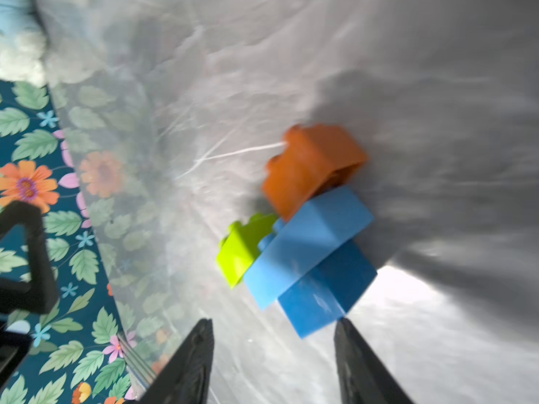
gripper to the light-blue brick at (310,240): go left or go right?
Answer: Right.
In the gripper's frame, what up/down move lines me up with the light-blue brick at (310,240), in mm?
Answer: Up: 32 millimetres.
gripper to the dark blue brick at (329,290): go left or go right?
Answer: Right.
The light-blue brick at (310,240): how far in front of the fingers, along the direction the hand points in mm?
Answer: About 12 millimetres.
